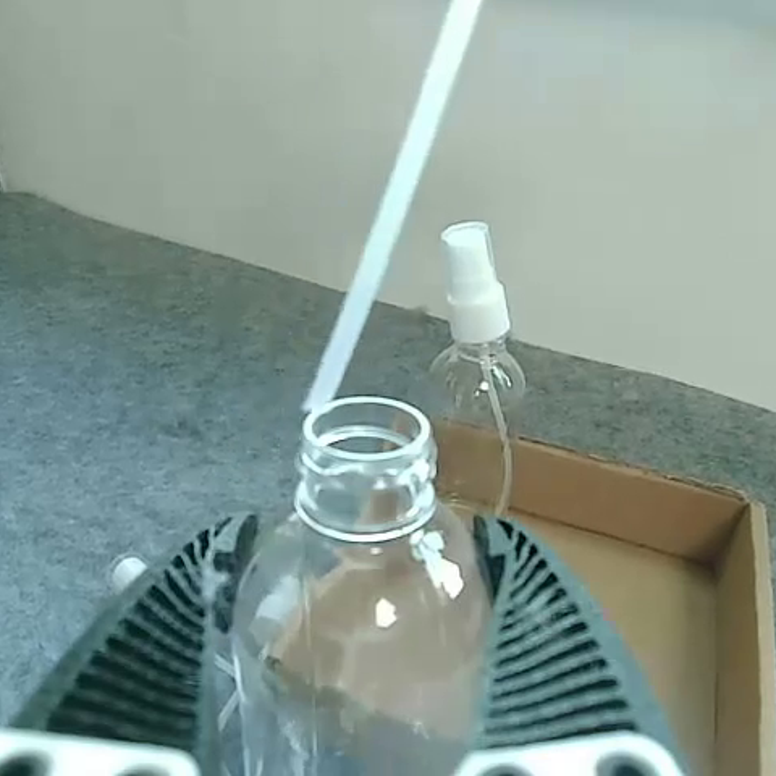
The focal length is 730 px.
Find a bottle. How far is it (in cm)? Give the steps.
Pixel: (476, 379)
Edge pixels: (430, 368), (521, 368)
Apparent size = 521 - 430 = 91 px
True size ≈ 3.7 cm
Depth = focal length × true size / apparent size = 730 × 3.7 / 91 = 29.7 cm
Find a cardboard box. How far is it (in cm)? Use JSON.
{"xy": [670, 550], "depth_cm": 33.2}
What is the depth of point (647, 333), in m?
0.46
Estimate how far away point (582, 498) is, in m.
0.34
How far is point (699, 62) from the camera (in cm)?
38.2
